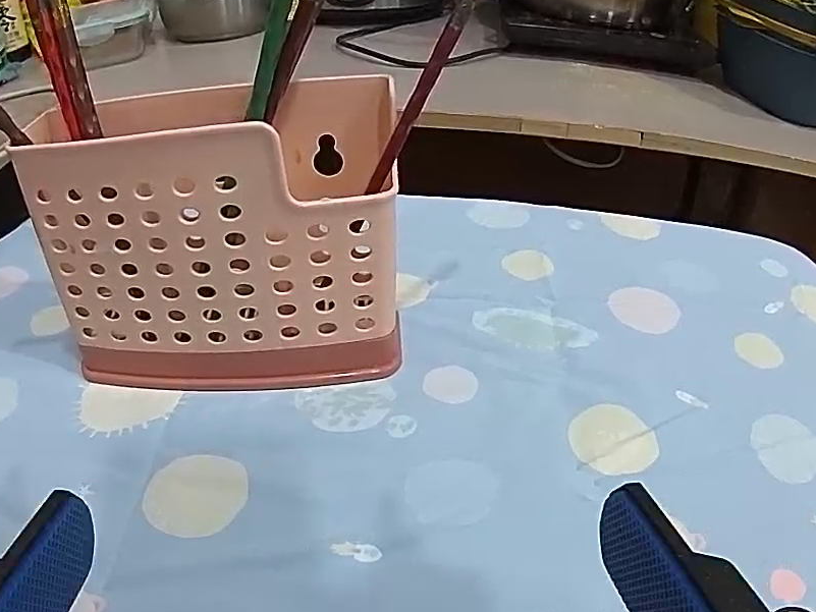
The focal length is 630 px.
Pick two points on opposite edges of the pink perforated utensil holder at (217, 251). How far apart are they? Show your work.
Physical span ~ 16.1 cm
Edges: (198, 88), (222, 389)
Span in pixels = sqrt((222 - 198)**2 + (389 - 88)**2) = 302 px
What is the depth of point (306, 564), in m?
0.253
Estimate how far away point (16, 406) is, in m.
0.333
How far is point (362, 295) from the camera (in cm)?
31.7
